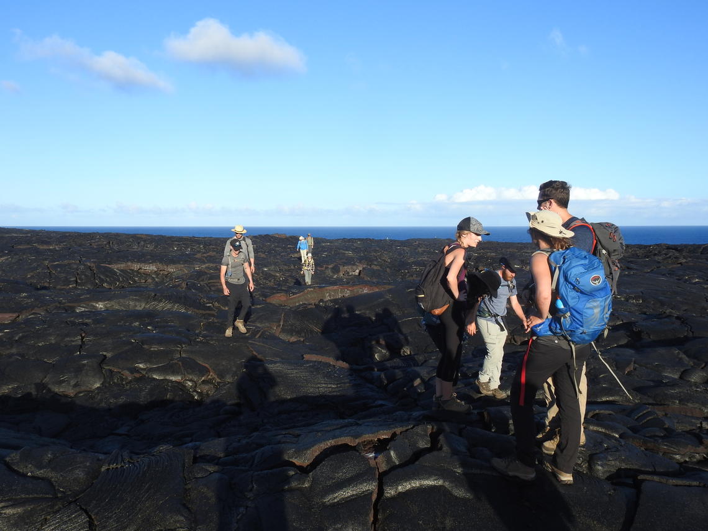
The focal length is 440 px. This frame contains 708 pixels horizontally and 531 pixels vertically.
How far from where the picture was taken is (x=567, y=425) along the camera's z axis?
13.2 ft

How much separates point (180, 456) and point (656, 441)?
5.44 metres

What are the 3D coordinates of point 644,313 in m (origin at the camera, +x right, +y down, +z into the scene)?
(9.21, 1.54, 14.10)

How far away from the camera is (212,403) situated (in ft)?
26.1

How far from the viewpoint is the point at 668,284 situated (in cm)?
1906

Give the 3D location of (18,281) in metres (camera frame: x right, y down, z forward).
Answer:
(-12.95, 0.60, 17.14)

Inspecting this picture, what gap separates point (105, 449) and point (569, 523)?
5694 mm

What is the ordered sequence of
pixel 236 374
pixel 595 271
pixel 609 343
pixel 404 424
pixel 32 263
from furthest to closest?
pixel 32 263 > pixel 609 343 > pixel 236 374 > pixel 404 424 > pixel 595 271

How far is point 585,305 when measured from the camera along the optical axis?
3.75 metres

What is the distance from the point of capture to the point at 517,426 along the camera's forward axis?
4117 millimetres

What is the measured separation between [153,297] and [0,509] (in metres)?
10.5

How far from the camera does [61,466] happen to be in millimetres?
4590

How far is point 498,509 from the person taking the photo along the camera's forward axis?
13.1 feet

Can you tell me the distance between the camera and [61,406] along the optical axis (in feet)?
25.3

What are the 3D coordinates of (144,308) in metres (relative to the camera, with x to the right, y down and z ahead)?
(-6.25, 1.30, 13.25)

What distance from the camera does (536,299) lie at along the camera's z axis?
3832 millimetres

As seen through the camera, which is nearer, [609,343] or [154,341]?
[154,341]

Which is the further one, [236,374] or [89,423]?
[236,374]

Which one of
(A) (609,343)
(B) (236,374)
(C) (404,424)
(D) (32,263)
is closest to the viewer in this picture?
(C) (404,424)

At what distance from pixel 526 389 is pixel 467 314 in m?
1.84

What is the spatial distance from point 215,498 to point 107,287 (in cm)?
1855

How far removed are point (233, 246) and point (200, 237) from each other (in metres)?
30.2

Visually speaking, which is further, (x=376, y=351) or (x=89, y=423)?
(x=376, y=351)
